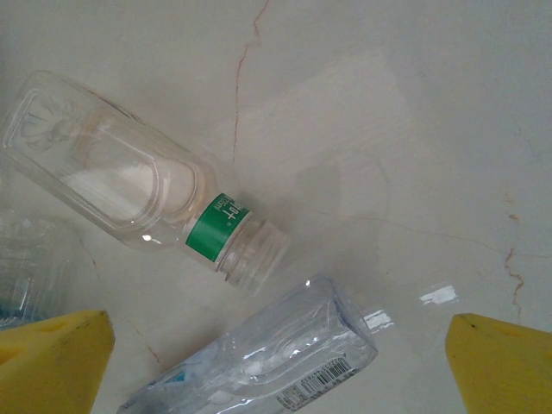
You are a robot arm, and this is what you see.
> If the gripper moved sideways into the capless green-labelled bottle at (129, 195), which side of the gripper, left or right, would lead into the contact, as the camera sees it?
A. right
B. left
B. left
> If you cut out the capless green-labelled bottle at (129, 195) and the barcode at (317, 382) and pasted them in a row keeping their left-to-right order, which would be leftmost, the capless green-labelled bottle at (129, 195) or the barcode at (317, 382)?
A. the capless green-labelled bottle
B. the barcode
A. the capless green-labelled bottle
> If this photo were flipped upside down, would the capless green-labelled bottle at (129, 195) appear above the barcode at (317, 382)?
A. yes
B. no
B. no
